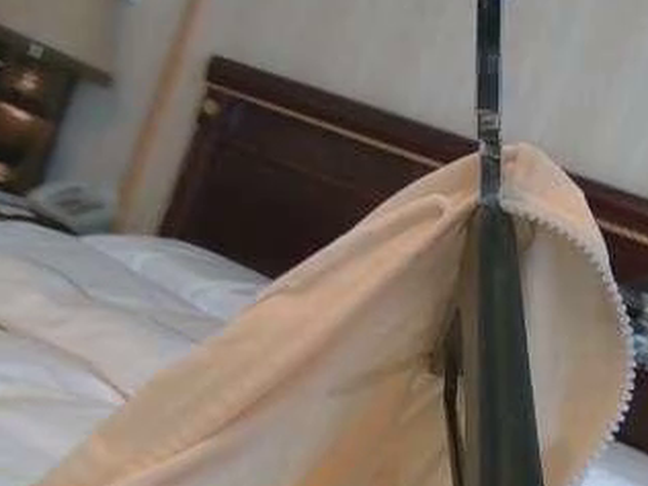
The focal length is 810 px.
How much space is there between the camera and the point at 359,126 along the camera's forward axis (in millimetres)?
2131

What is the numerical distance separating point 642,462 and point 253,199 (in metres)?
1.269

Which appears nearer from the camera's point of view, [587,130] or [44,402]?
[44,402]

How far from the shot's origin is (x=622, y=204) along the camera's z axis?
5.731 ft

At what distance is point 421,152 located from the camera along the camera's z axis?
2027mm

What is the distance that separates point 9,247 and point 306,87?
997 mm

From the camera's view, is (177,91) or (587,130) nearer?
(587,130)

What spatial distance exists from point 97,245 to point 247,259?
0.461 m

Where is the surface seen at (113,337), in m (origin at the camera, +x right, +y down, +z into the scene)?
(-0.275, 0.128, 1.124)

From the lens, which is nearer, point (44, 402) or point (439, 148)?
point (44, 402)

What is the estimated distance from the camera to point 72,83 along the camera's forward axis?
2.689 m

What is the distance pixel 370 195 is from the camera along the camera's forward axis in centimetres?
210.5

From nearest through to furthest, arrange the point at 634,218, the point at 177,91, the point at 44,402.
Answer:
the point at 44,402
the point at 634,218
the point at 177,91

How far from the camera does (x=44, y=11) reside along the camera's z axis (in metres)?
2.391

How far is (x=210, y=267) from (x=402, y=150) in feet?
1.812

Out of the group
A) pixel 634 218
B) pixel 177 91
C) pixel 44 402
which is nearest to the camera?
pixel 44 402

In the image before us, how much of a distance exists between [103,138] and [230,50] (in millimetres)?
510

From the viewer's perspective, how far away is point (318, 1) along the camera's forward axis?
7.630 ft

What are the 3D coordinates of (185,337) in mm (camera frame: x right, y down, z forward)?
(-200, 142, 1231)

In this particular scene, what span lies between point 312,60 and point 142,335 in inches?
52.32

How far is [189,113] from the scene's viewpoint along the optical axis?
249.7 cm

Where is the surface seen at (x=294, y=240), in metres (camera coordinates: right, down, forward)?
(-0.072, -0.001, 2.201)

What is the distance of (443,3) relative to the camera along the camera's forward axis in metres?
2.122
